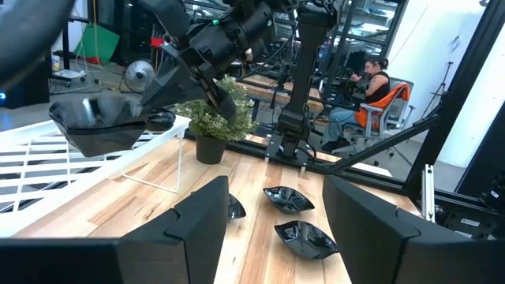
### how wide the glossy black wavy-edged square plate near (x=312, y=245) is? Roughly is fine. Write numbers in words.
Three inches

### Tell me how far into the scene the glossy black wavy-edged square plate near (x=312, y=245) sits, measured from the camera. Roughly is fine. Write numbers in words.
Seventeen inches

